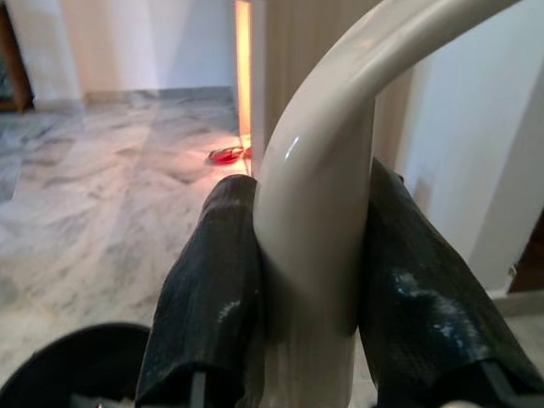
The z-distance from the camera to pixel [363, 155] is 61 millimeters.
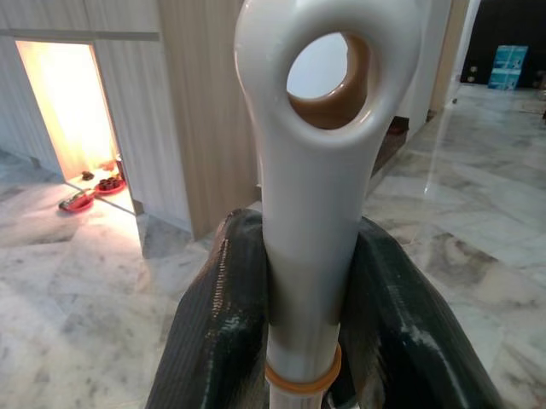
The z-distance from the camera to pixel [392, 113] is 63 millimeters.
